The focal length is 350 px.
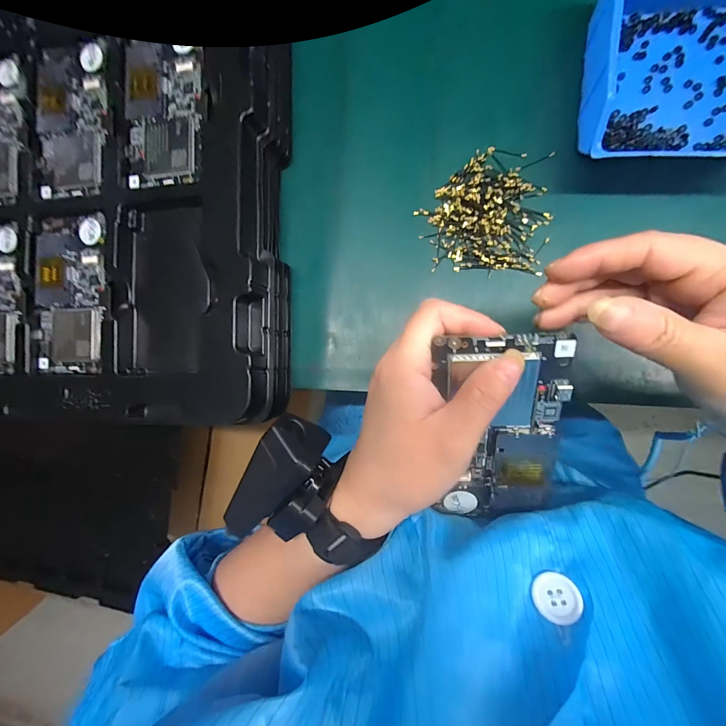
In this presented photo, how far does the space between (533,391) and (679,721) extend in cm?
13.2

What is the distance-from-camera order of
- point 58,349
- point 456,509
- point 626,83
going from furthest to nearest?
point 58,349
point 626,83
point 456,509

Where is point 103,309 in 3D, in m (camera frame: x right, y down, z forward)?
(-0.206, -0.042, 0.277)

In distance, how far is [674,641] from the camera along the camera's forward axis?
0.464 ft

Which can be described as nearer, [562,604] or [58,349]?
[562,604]

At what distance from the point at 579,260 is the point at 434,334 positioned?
2.70 inches

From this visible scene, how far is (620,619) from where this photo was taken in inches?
6.01

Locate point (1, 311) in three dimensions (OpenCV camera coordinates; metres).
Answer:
(-0.305, -0.043, 0.294)

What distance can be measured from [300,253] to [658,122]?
0.269 metres

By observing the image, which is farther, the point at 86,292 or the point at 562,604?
the point at 86,292

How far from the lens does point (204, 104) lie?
0.265 m

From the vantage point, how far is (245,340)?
255 mm

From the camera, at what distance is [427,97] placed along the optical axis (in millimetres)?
275

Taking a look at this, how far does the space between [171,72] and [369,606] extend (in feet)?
1.258

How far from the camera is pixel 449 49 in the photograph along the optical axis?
0.274 metres

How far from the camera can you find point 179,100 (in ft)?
0.873

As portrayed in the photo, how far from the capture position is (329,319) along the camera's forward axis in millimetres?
279

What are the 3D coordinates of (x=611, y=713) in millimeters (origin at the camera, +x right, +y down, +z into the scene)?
(96, 135, 134)

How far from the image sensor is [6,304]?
0.958 ft

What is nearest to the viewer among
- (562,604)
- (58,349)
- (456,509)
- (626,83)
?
(562,604)

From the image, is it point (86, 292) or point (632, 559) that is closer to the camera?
point (632, 559)

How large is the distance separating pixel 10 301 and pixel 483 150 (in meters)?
0.404

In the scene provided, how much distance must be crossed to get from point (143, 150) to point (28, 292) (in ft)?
0.504
